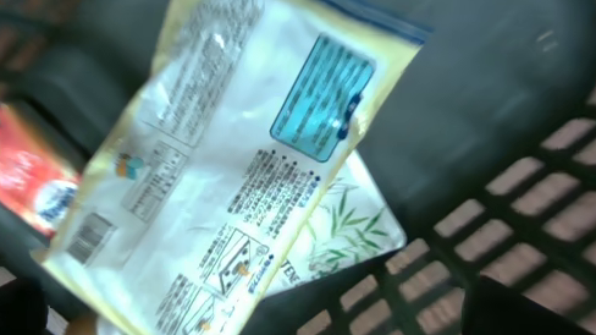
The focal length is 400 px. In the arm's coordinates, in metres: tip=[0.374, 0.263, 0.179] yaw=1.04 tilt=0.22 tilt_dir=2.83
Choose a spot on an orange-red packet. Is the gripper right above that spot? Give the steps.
Orange-red packet: pixel (7, 158)
Going straight down, the gripper lands at: (255, 171)
Offset right in the picture ≈ -0.142 m
Offset up in the picture ≈ -0.001 m
Picture right, in the arm's axes = (cos(yaw), sin(yaw)) = (cos(1.04), sin(1.04)) = (0.506, 0.862)
Picture up, in the arm's axes = (-sin(yaw), cos(yaw)) = (-0.862, 0.506)
Move = offset right × picture right + offset up × picture up = -0.142 × (0.506, 0.862) + (-0.001) × (-0.862, 0.506) = (-0.071, -0.123) m
Goal = tip + move = (0.374, 0.263) + (-0.071, -0.123) = (0.303, 0.140) m
Distance to move = √((-0.071)² + (-0.123)²) = 0.142 m
Lined up (within 0.02 m)? 0.142 ≥ 0.02, so no
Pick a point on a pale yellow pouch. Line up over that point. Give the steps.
Pale yellow pouch: pixel (282, 59)
Going straight down, the gripper lands at: (255, 171)
Offset right in the picture ≈ 0.012 m
Offset up in the picture ≈ 0.056 m
Picture right, in the arm's axes = (cos(yaw), sin(yaw)) = (cos(1.04), sin(1.04)) = (0.506, 0.862)
Picture up, in the arm's axes = (-sin(yaw), cos(yaw)) = (-0.862, 0.506)
Move = offset right × picture right + offset up × picture up = 0.012 × (0.506, 0.862) + 0.056 × (-0.862, 0.506) = (-0.042, 0.039) m
Goal = tip + move = (0.374, 0.263) + (-0.042, 0.039) = (0.332, 0.302) m
Distance to move = √((-0.042)² + 0.039²) = 0.057 m
Lined up before moving (within 0.02 m)? 0.057 ≥ 0.02, so no
